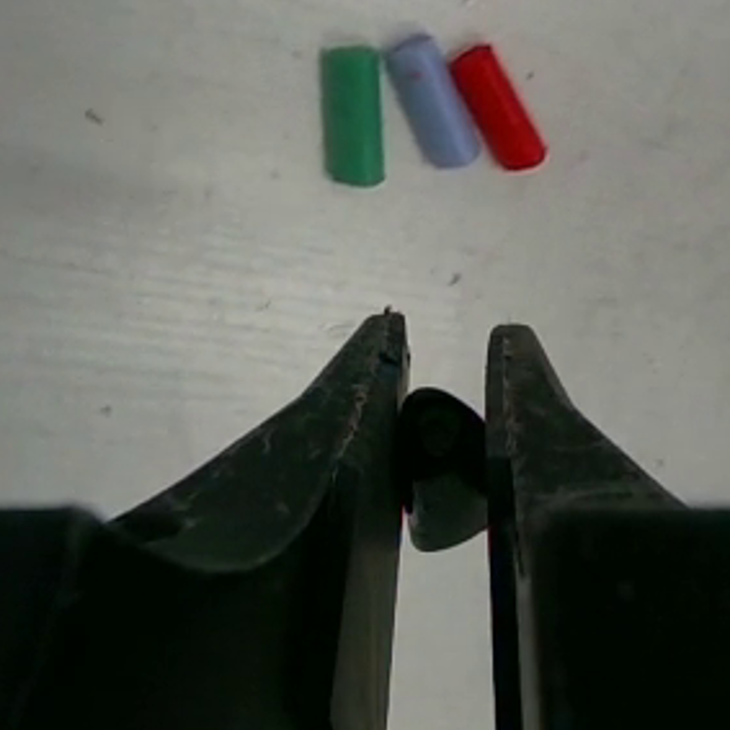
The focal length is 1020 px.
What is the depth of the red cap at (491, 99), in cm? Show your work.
Physical size ≈ 3.2 cm
Edge pixels: (465, 50), (528, 168)
Size in the image = √((528 - 465)² + (168 - 50)²) = 134 px
Distance from the camera = focal length · physical size / size in the image = 1020 · 3.2 / 134 = 24.4 cm
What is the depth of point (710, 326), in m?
0.30
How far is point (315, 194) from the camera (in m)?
0.24
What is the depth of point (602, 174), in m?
0.27
